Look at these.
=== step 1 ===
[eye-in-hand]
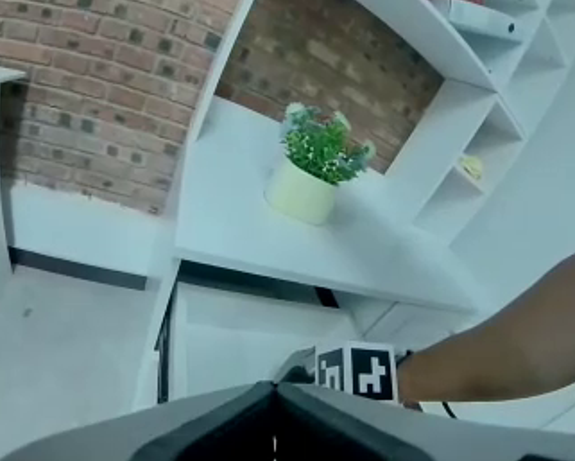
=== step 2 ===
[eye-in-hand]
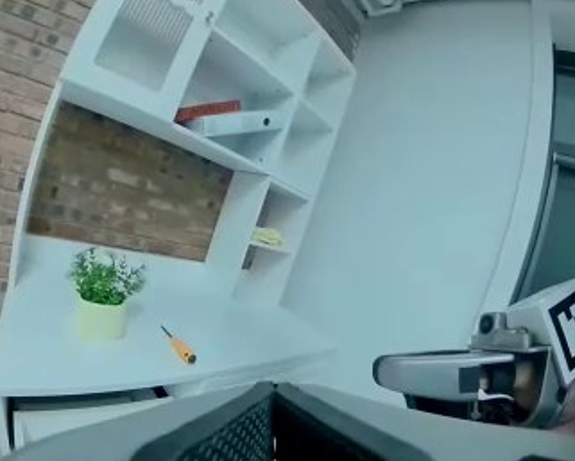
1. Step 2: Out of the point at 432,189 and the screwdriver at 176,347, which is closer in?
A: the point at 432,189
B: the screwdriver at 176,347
B
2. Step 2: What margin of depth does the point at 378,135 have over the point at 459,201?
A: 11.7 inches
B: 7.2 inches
A
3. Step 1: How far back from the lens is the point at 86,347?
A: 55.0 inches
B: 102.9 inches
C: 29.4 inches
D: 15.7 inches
C
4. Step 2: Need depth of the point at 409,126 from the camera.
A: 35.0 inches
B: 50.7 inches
B
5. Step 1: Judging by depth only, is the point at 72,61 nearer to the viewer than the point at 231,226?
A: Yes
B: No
B
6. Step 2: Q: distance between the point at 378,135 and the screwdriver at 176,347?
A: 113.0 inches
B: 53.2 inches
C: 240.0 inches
B
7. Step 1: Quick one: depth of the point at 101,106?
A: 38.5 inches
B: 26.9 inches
B
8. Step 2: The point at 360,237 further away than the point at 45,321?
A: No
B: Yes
B
